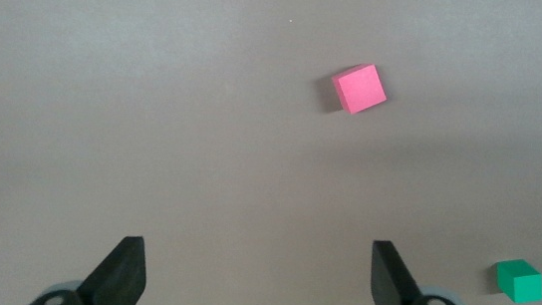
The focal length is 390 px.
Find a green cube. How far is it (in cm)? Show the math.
Pixel: (517, 279)
Opposite edges: (515, 259), (522, 303)
Size in the image = sqrt((522 - 515)^2 + (303 - 259)^2) = 45 px
Real size ≈ 7.4 cm
Depth = focal length * real size / size in the image = 390 * 7.4 / 45 = 64.1 cm
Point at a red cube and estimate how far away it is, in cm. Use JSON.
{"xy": [360, 87], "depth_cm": 58.9}
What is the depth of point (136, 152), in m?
0.652
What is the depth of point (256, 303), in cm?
70.1
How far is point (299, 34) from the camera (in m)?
0.633
